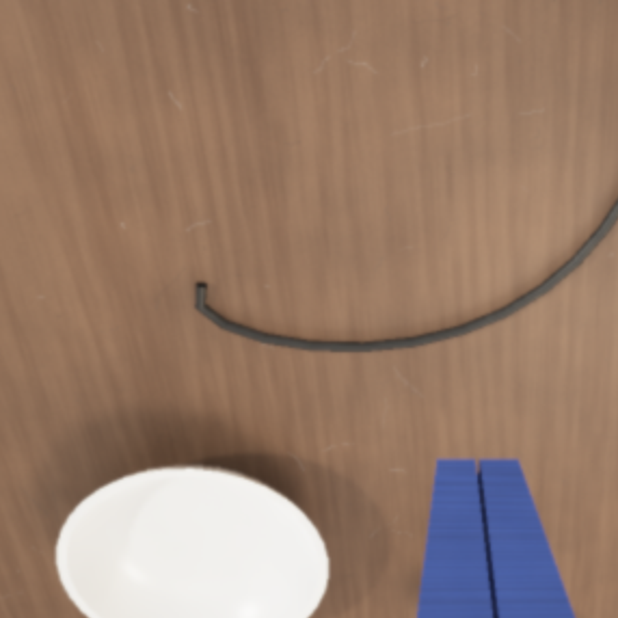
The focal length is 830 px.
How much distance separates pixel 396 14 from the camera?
21.5 cm

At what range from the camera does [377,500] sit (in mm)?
305

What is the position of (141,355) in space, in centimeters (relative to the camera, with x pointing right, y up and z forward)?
(-5.3, -1.5, 27.6)

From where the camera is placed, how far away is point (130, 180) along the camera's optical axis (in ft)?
0.80

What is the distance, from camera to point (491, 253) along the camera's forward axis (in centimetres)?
25.0

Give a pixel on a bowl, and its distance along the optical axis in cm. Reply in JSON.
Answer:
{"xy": [193, 560], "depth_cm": 31.9}

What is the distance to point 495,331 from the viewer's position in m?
0.26

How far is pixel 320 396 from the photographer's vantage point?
0.28 m

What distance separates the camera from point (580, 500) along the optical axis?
301 mm

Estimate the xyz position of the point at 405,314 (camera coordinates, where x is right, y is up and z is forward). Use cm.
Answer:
(3.1, -0.2, 26.3)

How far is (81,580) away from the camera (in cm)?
30.7
